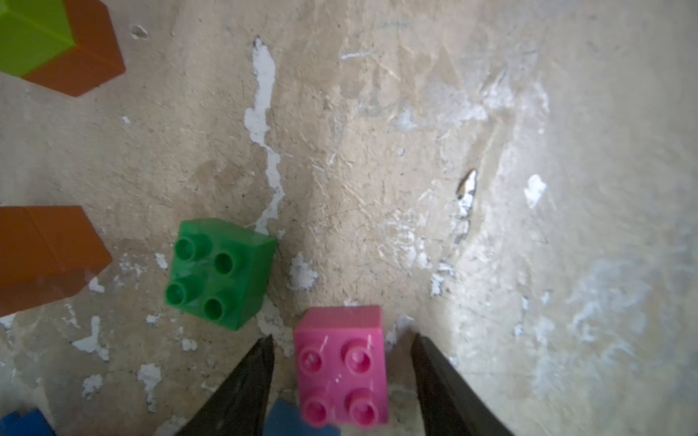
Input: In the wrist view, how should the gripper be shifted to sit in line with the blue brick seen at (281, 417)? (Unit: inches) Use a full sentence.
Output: The lateral and vertical move bringing the gripper in line with the blue brick seen at (281, 417) is 1.1 inches left and 1.1 inches down.
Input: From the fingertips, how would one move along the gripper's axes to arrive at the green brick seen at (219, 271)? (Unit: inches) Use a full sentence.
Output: For the tool tip to get to the green brick seen at (219, 271), move it 1.8 inches left, 1.2 inches up and 0.3 inches forward.
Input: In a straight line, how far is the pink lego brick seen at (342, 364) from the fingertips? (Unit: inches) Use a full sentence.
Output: The distance from the fingertips to the pink lego brick seen at (342, 364) is 0.5 inches.
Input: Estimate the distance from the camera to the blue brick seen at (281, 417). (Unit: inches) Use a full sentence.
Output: Measured from the camera, the blue brick seen at (281, 417) is 4.0 inches away.
